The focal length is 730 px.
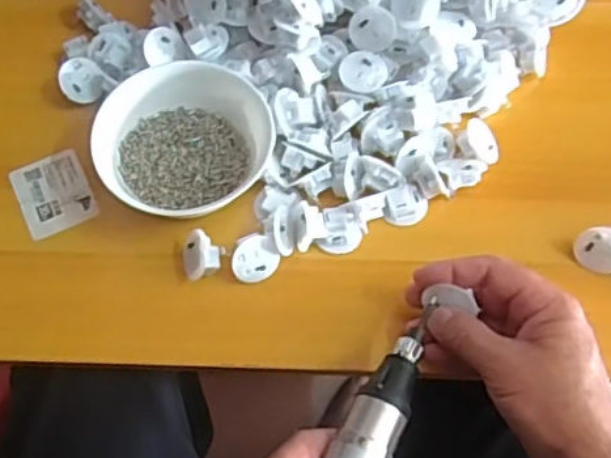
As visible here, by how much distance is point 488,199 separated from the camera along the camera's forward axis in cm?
52.6

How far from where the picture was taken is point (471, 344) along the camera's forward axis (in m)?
0.42

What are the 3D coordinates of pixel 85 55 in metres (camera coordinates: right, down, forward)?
(-0.163, -0.129, 0.532)

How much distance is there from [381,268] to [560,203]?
0.467ft

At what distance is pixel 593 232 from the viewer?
1.612 ft

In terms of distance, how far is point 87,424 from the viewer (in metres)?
0.47

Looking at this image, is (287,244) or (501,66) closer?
(287,244)

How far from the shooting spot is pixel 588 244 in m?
0.49

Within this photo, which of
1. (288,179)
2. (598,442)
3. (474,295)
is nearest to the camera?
(598,442)

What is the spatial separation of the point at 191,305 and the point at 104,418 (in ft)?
0.31

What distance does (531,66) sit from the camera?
0.56 meters

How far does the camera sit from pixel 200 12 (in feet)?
1.72

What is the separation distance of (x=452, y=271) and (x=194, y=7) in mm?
261

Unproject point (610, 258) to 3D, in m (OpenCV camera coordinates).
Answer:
(0.196, 0.019, 0.492)

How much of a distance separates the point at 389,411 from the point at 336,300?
98 mm

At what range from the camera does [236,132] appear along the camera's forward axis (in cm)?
51.6

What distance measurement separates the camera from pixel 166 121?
0.52 m

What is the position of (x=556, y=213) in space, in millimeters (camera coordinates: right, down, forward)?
(174, -11, 526)

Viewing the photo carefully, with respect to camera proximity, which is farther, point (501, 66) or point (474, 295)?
point (501, 66)

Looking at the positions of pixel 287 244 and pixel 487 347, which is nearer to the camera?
pixel 487 347

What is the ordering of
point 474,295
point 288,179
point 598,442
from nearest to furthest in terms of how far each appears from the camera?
point 598,442 → point 474,295 → point 288,179

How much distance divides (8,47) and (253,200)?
23.0 cm

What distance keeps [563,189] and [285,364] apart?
0.23 m
